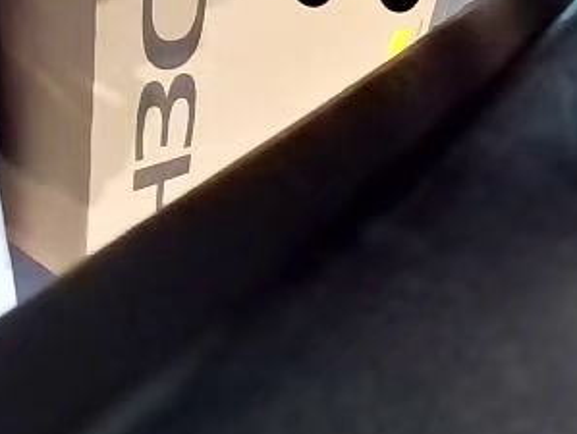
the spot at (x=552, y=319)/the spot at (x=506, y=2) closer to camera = the spot at (x=552, y=319)
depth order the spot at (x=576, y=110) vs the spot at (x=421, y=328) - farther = the spot at (x=576, y=110)
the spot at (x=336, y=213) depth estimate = 9.4 centimeters
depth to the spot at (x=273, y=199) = 9.6 centimeters
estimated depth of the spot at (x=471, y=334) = 8.7 centimeters
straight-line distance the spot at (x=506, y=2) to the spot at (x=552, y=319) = 7.8 centimeters
